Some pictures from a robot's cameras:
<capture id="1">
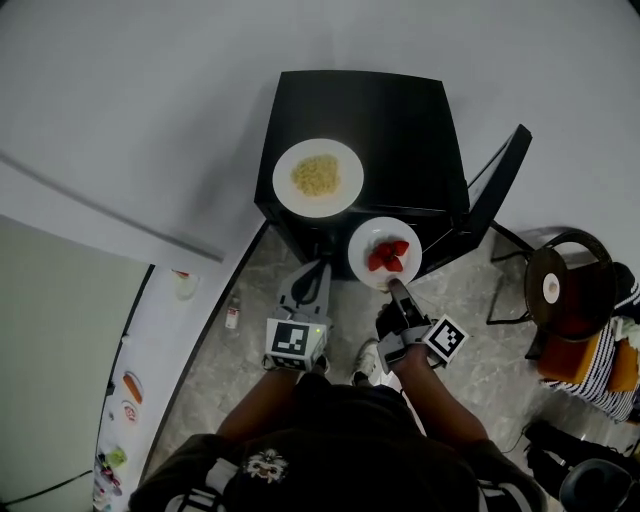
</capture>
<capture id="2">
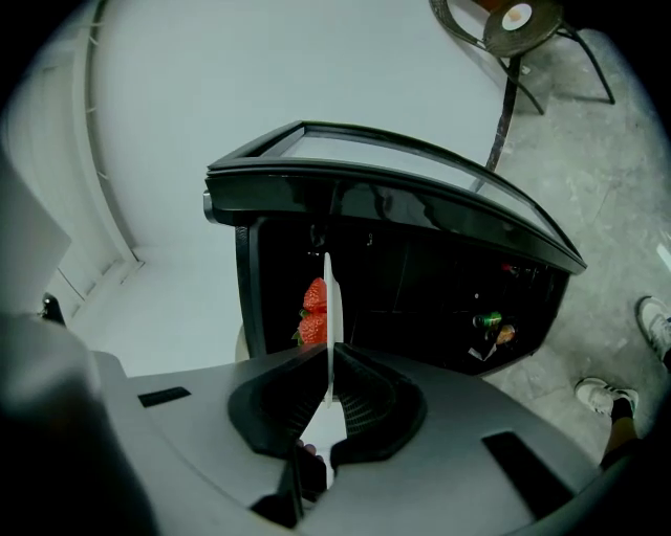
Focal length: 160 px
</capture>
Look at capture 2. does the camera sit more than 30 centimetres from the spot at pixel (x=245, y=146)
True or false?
False.

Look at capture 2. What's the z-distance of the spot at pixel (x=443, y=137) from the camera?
55.3 centimetres.

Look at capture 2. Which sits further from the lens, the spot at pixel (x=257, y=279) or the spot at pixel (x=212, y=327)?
The spot at pixel (x=212, y=327).

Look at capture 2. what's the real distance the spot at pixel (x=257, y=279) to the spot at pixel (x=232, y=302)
82.2 centimetres.

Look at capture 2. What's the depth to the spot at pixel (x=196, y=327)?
67.6 centimetres.

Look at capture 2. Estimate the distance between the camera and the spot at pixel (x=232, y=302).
82.0 centimetres.

